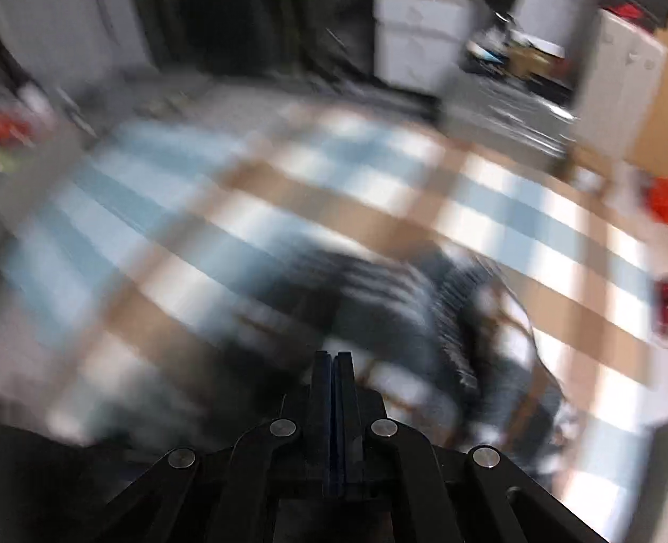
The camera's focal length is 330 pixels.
[INFO] camera-to-point at (x=95, y=380) distance: 281 mm
[INFO] Distance (the point at (x=528, y=308), the point at (x=95, y=380)): 489 mm
[INFO] the point at (x=377, y=449) distance to camera: 74 mm
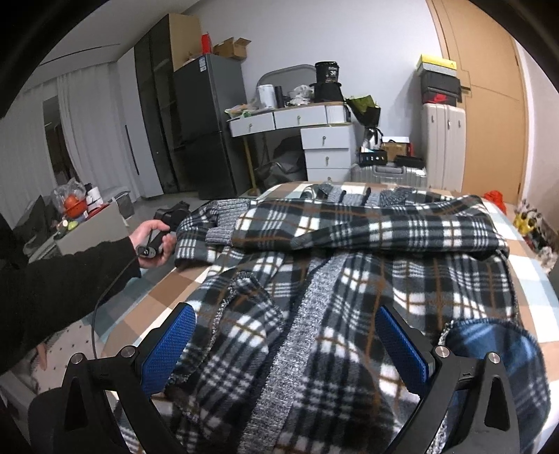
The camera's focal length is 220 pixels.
[INFO] camera-to-point at (x=334, y=314) distance: 175 mm
[INFO] Distance (the point at (x=194, y=205), the point at (x=236, y=121)): 893 mm
[INFO] the point at (x=181, y=144) distance to camera: 1757 mm
